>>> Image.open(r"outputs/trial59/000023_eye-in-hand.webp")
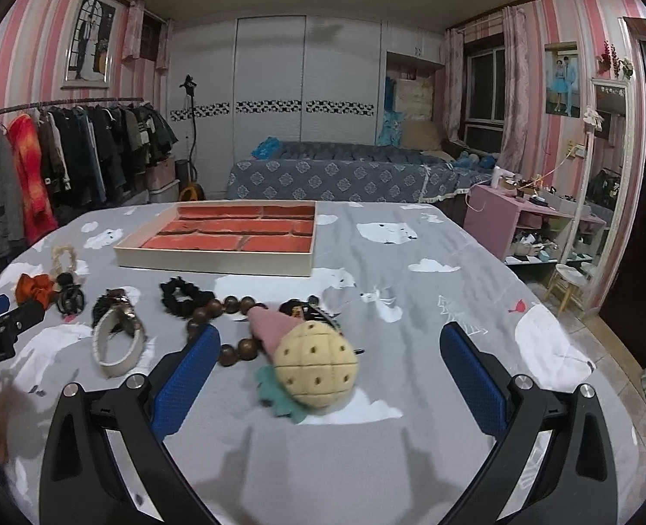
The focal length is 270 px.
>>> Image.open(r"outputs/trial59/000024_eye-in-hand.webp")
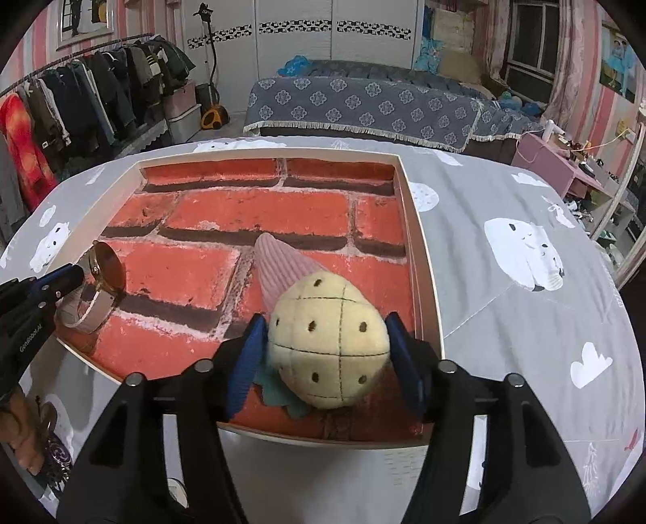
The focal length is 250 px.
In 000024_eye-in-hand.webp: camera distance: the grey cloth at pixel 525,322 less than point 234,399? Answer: No
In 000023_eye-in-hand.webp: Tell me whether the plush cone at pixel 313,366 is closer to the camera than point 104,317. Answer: Yes
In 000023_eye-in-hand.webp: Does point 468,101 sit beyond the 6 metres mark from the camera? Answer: No
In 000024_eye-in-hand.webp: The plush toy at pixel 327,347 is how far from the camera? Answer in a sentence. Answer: The plush toy at pixel 327,347 sits about 0.09 metres away.
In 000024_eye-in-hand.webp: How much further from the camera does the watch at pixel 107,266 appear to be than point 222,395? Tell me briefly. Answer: Looks like 0.08 metres.
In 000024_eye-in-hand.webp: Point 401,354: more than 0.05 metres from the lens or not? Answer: Yes
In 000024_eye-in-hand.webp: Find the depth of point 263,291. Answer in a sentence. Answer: Its depth is about 0.15 metres.
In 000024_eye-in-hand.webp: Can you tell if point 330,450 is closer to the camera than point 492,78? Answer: Yes
